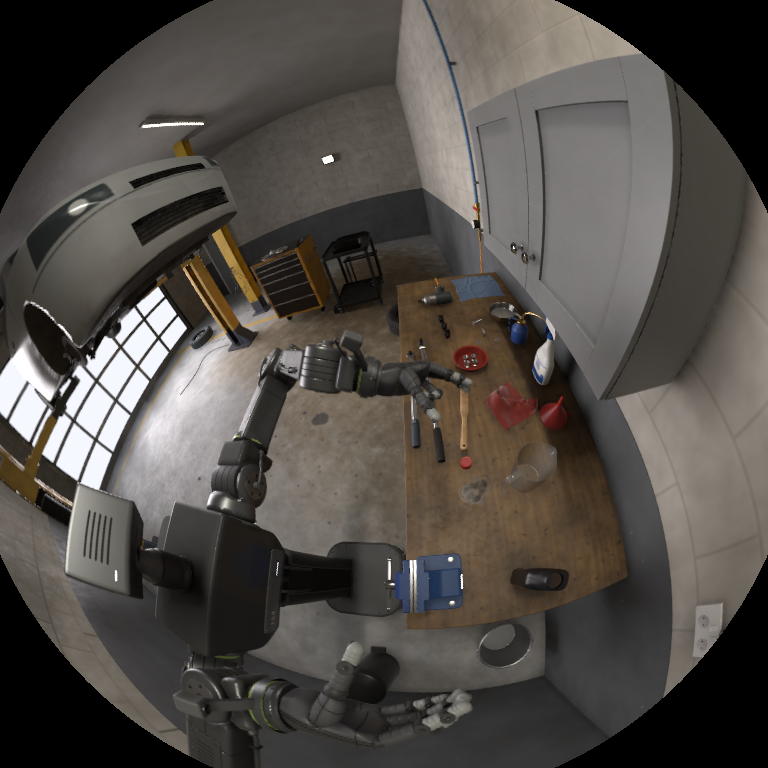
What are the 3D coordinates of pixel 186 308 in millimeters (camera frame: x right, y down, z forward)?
(-5021, -1919, 4871)

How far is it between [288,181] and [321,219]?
47.31 inches

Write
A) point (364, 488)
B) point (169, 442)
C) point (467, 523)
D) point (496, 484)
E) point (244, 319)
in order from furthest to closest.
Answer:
point (244, 319)
point (169, 442)
point (364, 488)
point (496, 484)
point (467, 523)

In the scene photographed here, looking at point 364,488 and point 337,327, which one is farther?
point 337,327

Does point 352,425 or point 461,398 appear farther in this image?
point 352,425

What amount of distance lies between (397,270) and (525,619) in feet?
14.67

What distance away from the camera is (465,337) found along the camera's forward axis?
1.15 meters

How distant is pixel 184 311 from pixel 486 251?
262.44 inches

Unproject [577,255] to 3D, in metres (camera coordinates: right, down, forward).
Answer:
(0.362, -0.241, 0.333)

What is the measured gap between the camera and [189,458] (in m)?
2.27

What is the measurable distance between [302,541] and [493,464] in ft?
4.90

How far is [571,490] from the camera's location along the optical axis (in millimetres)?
599

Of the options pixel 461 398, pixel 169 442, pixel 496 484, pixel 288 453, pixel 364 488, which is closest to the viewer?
pixel 496 484

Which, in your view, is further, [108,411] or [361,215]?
[361,215]

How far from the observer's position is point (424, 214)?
4562 millimetres

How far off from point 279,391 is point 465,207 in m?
2.19

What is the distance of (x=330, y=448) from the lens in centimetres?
199.1

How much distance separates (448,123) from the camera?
1.23 metres

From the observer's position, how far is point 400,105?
2.69 metres

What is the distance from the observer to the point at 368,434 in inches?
78.68

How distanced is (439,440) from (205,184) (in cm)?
179.8

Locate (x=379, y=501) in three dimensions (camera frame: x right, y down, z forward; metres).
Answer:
(-0.031, 0.808, 1.615)

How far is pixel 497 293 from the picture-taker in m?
1.34
